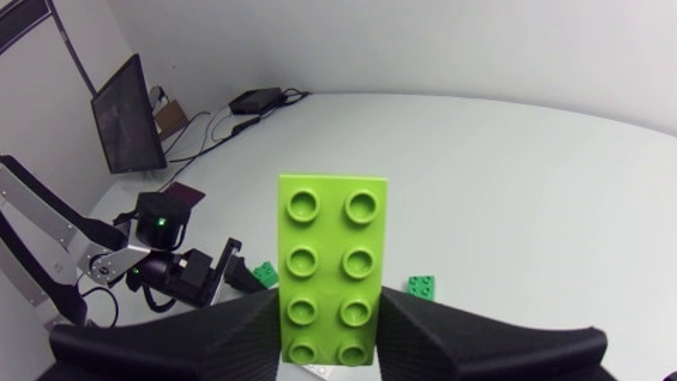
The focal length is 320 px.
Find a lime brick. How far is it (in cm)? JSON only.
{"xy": [333, 271], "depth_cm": 9.7}
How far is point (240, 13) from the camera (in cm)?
100.9
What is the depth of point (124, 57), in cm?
198.1
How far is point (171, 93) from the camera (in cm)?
200.9
